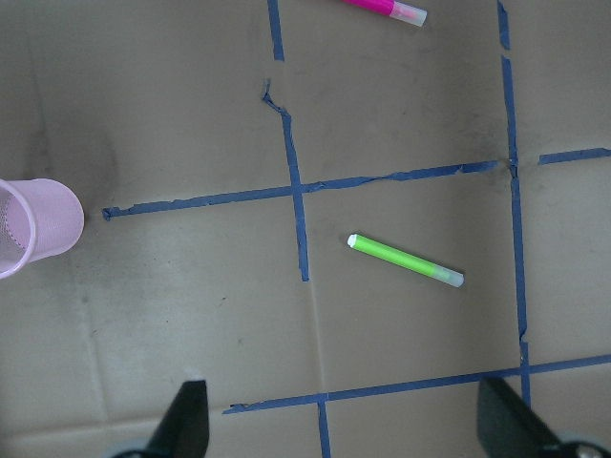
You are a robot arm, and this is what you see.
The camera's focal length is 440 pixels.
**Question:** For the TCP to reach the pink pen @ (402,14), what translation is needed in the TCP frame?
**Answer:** Right: 8.4 centimetres, up: 24.9 centimetres and forward: 31.3 centimetres.

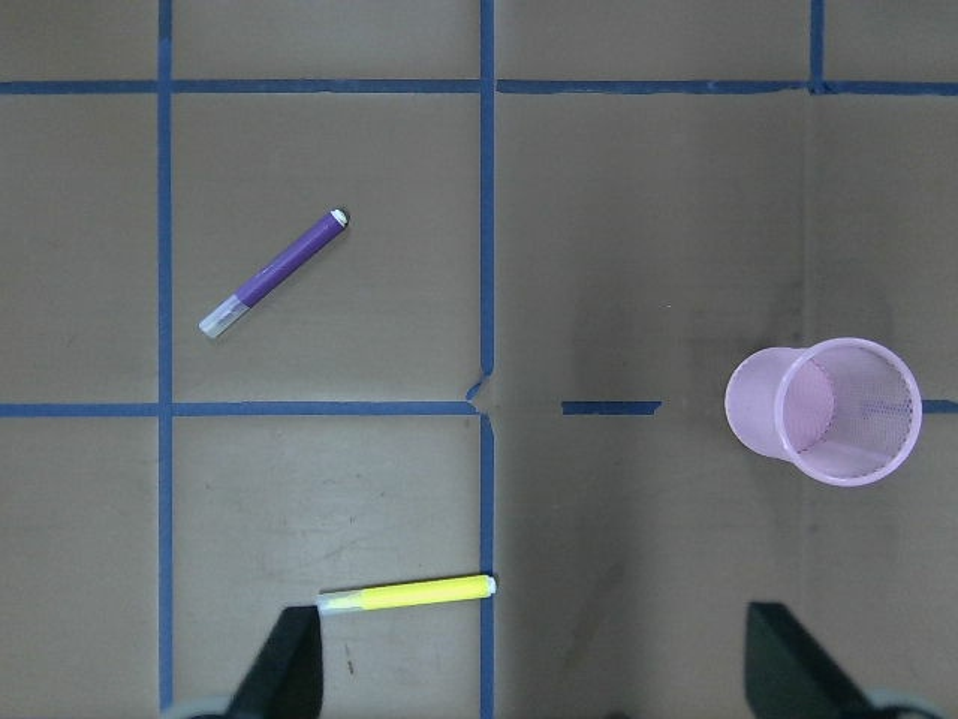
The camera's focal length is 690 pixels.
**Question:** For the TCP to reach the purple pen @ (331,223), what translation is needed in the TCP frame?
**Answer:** Left: 12.4 centimetres, up: 12.2 centimetres and forward: 36.1 centimetres.

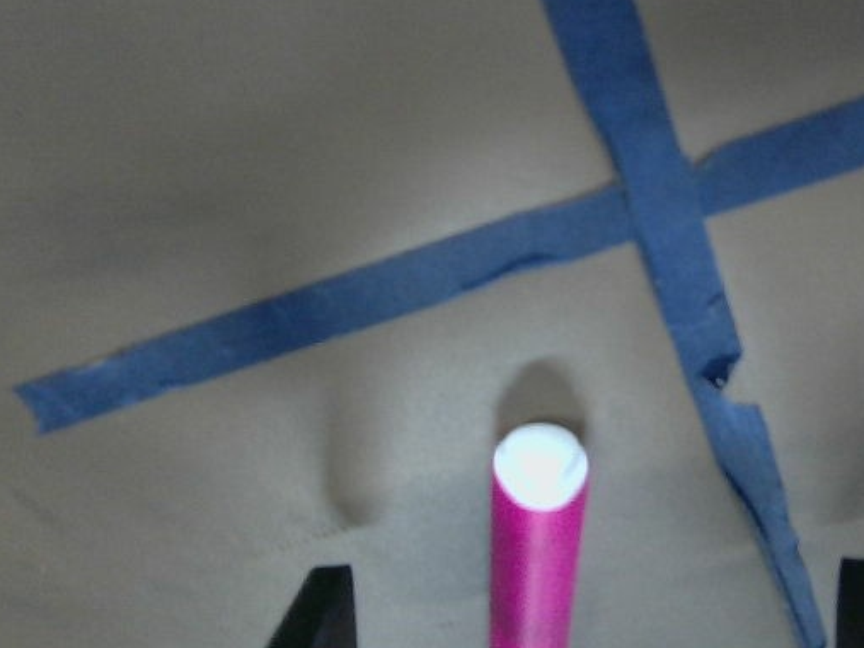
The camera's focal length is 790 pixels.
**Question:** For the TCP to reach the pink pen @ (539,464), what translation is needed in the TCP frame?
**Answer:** Left: 1.1 centimetres, up: 3.6 centimetres and back: 3.3 centimetres.

